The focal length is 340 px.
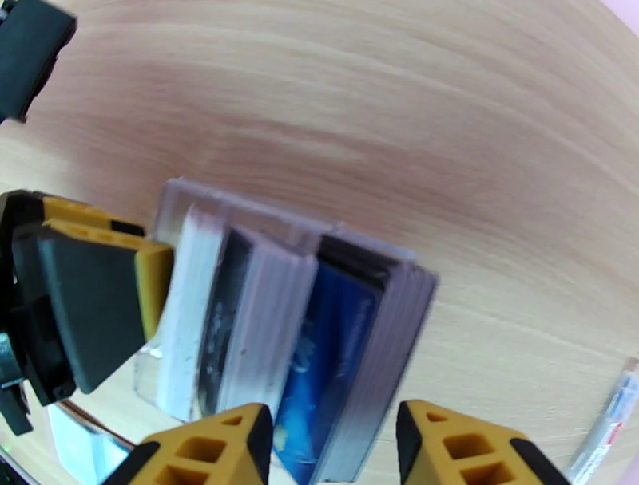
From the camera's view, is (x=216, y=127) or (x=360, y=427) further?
(x=216, y=127)

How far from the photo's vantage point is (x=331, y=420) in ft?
0.32

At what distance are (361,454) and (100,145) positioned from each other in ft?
0.70

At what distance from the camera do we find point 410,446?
0.244 feet

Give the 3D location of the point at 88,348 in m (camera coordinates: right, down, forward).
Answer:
(-0.081, 0.033, 0.086)

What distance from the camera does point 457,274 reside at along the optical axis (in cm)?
17.3

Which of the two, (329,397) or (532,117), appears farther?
(532,117)

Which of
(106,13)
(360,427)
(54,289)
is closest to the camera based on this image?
(54,289)

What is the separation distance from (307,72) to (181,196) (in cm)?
9.5

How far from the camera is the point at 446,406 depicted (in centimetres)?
18.1

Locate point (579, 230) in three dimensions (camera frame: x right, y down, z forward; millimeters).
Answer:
(164, -13, 172)

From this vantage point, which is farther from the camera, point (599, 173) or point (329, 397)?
point (599, 173)

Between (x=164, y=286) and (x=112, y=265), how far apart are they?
31 mm

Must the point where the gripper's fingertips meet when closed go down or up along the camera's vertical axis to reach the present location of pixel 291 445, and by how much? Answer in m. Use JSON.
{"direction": "down", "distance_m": 0.023}

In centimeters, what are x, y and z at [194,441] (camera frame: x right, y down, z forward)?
(-3.3, 4.7, 6.7)

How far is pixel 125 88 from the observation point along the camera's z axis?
0.16 m

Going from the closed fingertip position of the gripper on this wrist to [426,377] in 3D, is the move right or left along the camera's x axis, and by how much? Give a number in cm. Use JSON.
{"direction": "right", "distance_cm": 5.4}

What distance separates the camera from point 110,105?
15.9 cm

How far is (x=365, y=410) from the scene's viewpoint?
3.82 inches

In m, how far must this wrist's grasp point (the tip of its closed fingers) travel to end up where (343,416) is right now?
0.008

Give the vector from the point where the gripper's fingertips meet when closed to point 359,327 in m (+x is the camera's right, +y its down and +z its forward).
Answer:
(0.006, -0.026, 0.007)

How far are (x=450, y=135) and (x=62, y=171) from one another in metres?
0.24

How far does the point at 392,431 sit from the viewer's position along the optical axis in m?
0.18

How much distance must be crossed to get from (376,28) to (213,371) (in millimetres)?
190

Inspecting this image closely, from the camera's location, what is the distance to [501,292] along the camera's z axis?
175 millimetres

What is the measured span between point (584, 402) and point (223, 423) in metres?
0.27

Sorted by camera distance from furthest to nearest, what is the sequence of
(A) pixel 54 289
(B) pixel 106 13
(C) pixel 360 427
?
(B) pixel 106 13 > (C) pixel 360 427 > (A) pixel 54 289
